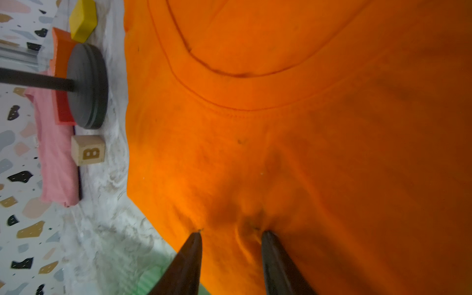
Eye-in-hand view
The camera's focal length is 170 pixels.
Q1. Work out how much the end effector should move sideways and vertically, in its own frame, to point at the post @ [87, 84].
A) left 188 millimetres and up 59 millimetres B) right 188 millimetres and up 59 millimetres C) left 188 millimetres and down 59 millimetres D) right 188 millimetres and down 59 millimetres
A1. A

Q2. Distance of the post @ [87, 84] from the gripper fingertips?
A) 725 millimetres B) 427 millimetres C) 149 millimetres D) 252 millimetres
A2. D

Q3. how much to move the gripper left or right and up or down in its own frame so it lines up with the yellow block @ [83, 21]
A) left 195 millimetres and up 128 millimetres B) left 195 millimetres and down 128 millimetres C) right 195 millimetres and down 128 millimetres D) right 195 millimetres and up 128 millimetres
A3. A

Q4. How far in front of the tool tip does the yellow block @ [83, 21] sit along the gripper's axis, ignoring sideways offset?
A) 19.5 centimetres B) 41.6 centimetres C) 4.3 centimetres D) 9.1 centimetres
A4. A

